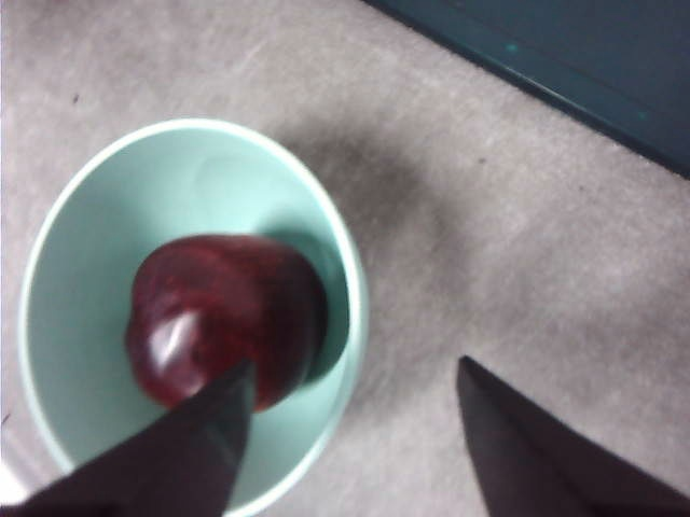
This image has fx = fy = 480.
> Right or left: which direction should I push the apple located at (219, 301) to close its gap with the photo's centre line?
right
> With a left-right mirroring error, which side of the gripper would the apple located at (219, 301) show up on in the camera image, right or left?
right
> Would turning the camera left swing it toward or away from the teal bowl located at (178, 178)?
toward
